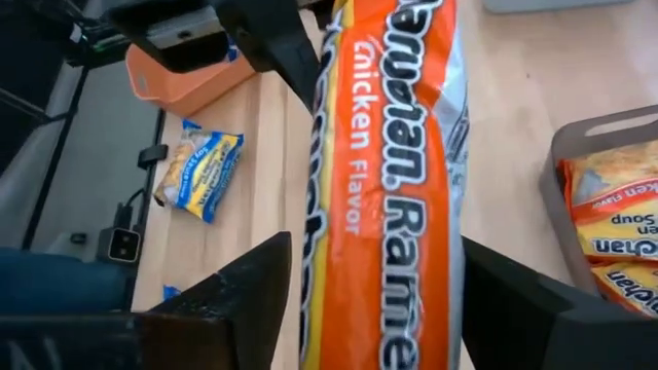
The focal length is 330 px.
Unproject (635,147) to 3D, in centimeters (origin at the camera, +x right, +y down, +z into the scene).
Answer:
(27.6, -3.6, 29.5)

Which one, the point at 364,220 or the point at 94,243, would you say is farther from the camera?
the point at 94,243

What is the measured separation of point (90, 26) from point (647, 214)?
3.122ft

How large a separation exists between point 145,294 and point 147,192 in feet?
0.521

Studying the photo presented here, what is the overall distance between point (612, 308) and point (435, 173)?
0.129ft

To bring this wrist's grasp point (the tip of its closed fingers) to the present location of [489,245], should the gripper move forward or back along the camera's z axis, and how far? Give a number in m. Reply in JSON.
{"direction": "forward", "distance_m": 0.243}

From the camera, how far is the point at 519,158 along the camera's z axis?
0.373 metres

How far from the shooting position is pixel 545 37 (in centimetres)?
41.3

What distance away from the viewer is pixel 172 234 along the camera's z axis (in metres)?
0.481

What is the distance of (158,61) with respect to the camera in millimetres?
162

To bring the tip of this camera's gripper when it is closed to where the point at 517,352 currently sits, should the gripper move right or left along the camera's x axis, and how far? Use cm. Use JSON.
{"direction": "right", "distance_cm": 2.7}

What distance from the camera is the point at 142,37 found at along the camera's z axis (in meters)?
0.142

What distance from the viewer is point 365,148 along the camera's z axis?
7.1 cm

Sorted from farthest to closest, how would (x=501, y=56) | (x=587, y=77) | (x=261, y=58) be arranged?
(x=501, y=56)
(x=587, y=77)
(x=261, y=58)

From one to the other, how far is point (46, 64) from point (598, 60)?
118.34 inches

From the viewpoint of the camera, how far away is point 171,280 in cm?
45.5

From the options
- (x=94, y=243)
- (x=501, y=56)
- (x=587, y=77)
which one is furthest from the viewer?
(x=94, y=243)

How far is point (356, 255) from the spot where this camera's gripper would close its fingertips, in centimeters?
4.3

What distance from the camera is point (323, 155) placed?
76 millimetres

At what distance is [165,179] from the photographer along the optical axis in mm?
479

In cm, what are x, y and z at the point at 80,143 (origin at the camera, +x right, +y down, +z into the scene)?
(-152.0, -27.1, 200.5)

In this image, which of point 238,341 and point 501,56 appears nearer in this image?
point 238,341

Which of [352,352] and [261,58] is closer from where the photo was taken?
[352,352]

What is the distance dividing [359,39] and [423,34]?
1.5 centimetres

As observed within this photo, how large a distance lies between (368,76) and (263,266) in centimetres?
5.0

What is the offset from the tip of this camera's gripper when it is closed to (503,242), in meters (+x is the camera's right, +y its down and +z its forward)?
(0.173, 0.039, 0.239)

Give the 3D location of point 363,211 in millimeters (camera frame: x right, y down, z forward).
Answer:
(7, 5, 69)
